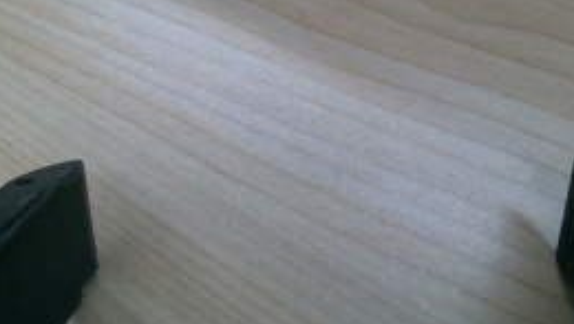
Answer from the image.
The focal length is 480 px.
**Could you work out the distance between the spot at pixel x=177, y=29 and the spot at pixel x=107, y=166 in cm?**
Straight-line distance, the spot at pixel x=177, y=29 to the spot at pixel x=107, y=166: 4 cm.

**Depth estimate for the spot at pixel x=480, y=234, please. Use cm.**
The estimated depth of the spot at pixel x=480, y=234 from the camera is 10 cm.

**From this vantage point, how far off is the spot at pixel x=107, y=166 in cm?**
The spot at pixel x=107, y=166 is at a depth of 11 cm.

**Between the spot at pixel x=537, y=9 and the spot at pixel x=135, y=250, what's closest to the camera?**
Of the spot at pixel x=537, y=9 and the spot at pixel x=135, y=250, the lower depth value goes to the spot at pixel x=135, y=250.

**Can you tell me which is farther away, the spot at pixel x=217, y=281 or the spot at pixel x=177, y=29?**
Of the spot at pixel x=217, y=281 and the spot at pixel x=177, y=29, the more remote from the camera is the spot at pixel x=177, y=29.

**How far from the spot at pixel x=471, y=139 is the spot at pixel x=480, y=234 in cm?**
Measured point to point, the spot at pixel x=480, y=234 and the spot at pixel x=471, y=139 are 2 cm apart.

**Compute the norm of the vector from the spot at pixel x=135, y=250 to the spot at pixel x=537, y=9. Use cm.**
The spot at pixel x=135, y=250 and the spot at pixel x=537, y=9 are 12 cm apart.

**Range to the spot at pixel x=471, y=139 in cm?**
Looking through the camera, the spot at pixel x=471, y=139 is about 11 cm away.

